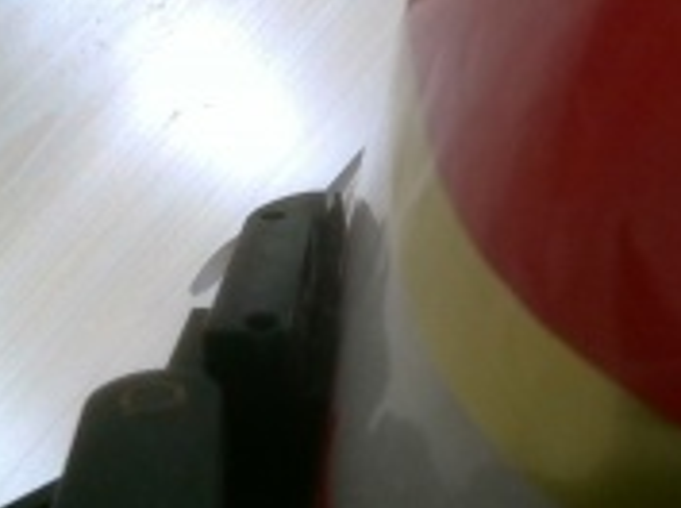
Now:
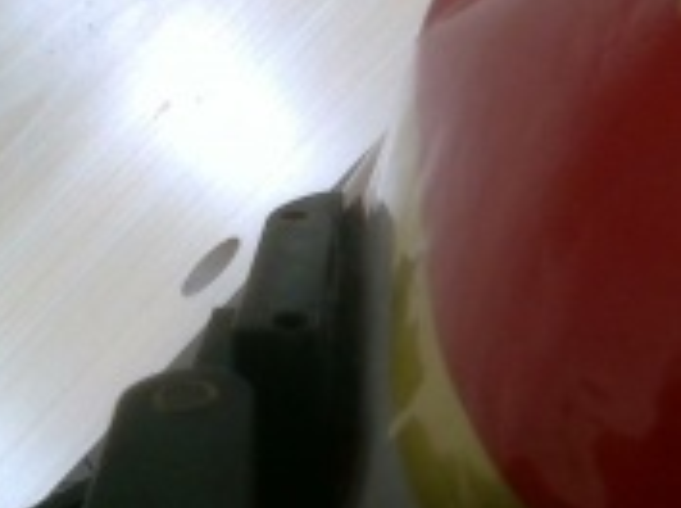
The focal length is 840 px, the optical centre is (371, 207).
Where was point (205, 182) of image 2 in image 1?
[213, 184]
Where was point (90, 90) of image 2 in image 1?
[100, 105]
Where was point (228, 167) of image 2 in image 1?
[236, 167]
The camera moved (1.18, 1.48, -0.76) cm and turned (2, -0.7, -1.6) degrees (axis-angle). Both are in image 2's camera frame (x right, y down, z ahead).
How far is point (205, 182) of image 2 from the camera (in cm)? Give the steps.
Same point in image 1: (213, 184)
Lens distortion: small
With the camera's turn undone = (213, 184) rotated by (-2, 0.7, 1.6) degrees = (224, 209)
Shift in y = 209 - 182 = 27 px
Pixels from centre = 209 - 207 = 2 px
Depth = (focal length * move down - pixels from centre * move ahead) / shift = (840 * 1.48 - 2 * (-0.76)) / 27 = (1243.2 - (-1.52)) / 27 = 1244.72 / 27 = 46.1 cm
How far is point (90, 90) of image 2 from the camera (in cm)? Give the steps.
Same point in image 1: (100, 105)
Lens distortion: small
With the camera's turn undone = (100, 105) rotated by (-2, 0.7, 1.6) degrees = (115, 128)
Shift in y = 128 - 90 = 38 px
Pixels from centre = 128 - 207 = -79 px
Depth = (focal length * move down - pixels from centre * move ahead) / shift = (840 * 1.48 - (-79) * (-0.76)) / 38 = (1243.2 - 60.04) / 38 = 1183.16 / 38 = 31.1 cm
